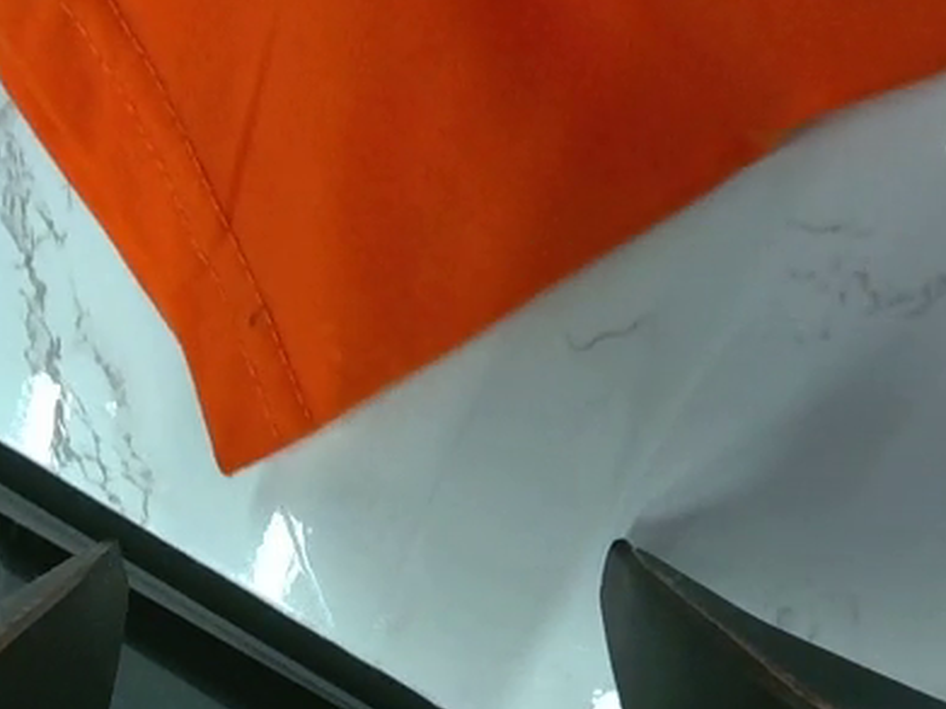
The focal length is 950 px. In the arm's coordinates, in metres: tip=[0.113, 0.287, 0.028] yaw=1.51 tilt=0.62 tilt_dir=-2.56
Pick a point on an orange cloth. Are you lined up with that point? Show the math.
Orange cloth: pixel (356, 98)
Going straight down, the gripper lands at: (405, 523)
Gap right in the picture ≈ -0.006 m
Gap up in the picture ≈ 0.070 m
Picture right, in the arm's axes = (cos(yaw), sin(yaw)) = (cos(1.51), sin(1.51)) = (0.061, 0.998)
Picture up, in the arm's axes = (-sin(yaw), cos(yaw)) = (-0.998, 0.061)
Move = gap right × picture right + gap up × picture up = -0.006 × (0.061, 0.998) + 0.070 × (-0.998, 0.061) = (-0.070, -0.002) m
New position = tip + move = (0.113, 0.287) + (-0.070, -0.002) = (0.043, 0.285) m
Length of the move = √((-0.070)² + (-0.002)²) = 0.070 m
Lined up (within 0.02 m)? 0.070 ≥ 0.02, so no
